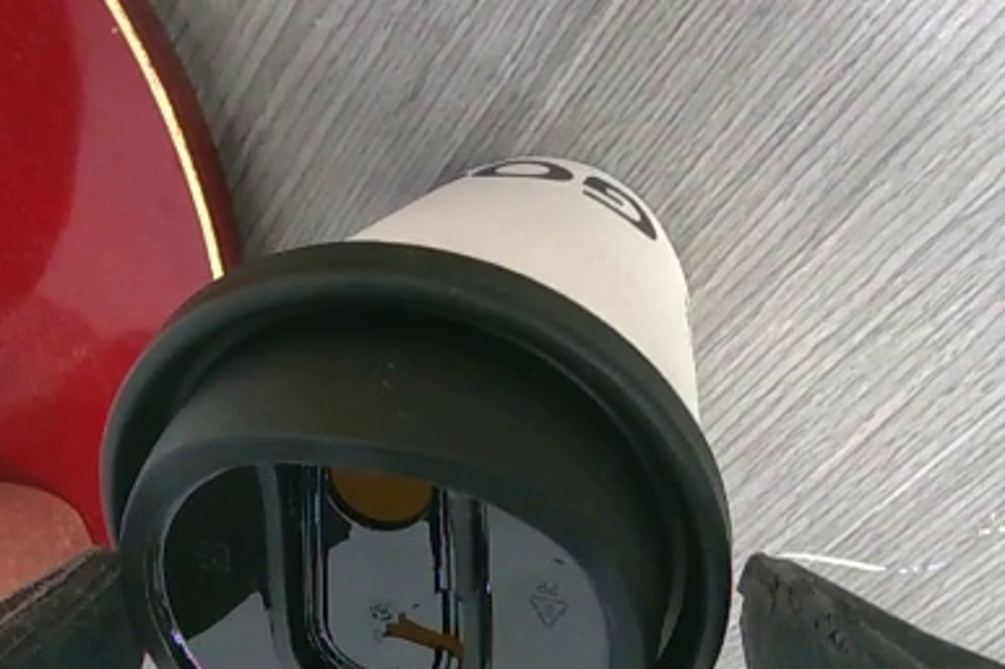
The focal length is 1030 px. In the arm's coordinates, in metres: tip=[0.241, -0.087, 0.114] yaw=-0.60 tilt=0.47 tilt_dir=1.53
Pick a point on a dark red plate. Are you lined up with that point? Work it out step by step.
Dark red plate: at (22, 152)
Spot straight below the gripper: (442, 568)
Offset right in the picture ≈ -0.133 m
Offset up in the picture ≈ 0.033 m
Picture right, in the arm's axes = (cos(yaw), sin(yaw)) = (cos(-0.60), sin(-0.60)) = (0.825, -0.565)
Picture up, in the arm's axes = (-sin(yaw), cos(yaw)) = (0.565, 0.825)
Move = offset right · picture right + offset up · picture up = -0.133 · (0.825, -0.565) + 0.033 · (0.565, 0.825) = (-0.091, 0.102) m
Target = tip + move = (0.241, -0.087) + (-0.091, 0.102) = (0.150, 0.015) m
Length of the move = √((-0.091)² + 0.102²) = 0.137 m
Lined up (within 0.02 m)? 0.137 ≥ 0.02, so no
